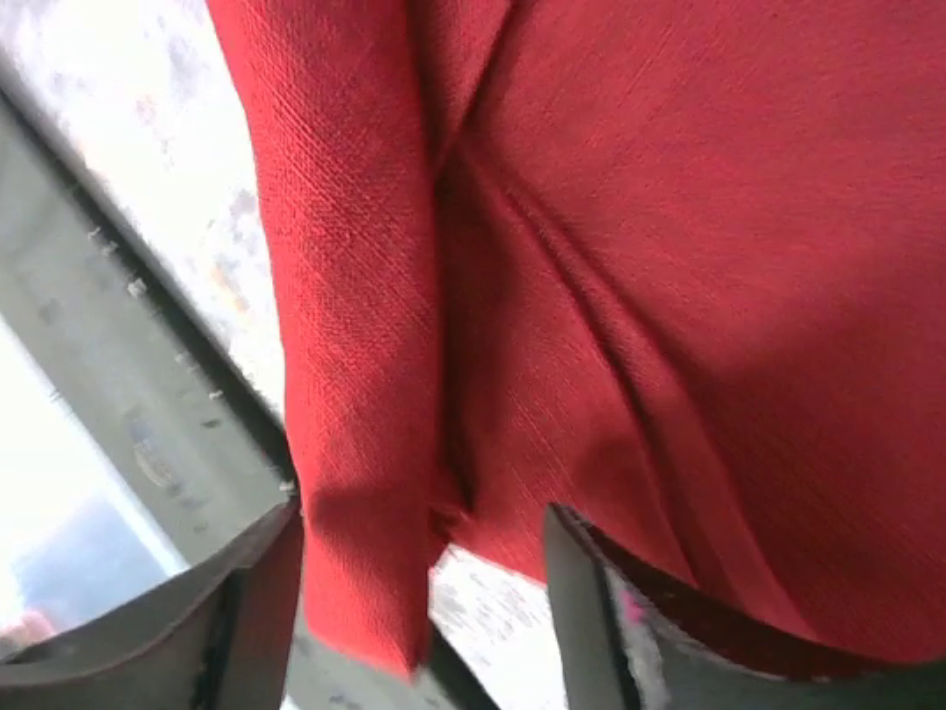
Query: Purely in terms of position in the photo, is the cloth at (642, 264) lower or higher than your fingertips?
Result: Higher
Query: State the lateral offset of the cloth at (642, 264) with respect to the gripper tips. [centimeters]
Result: Right 4.4 cm
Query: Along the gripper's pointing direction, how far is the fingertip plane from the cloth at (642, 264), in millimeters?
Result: 31 mm
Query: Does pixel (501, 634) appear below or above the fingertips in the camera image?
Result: Below
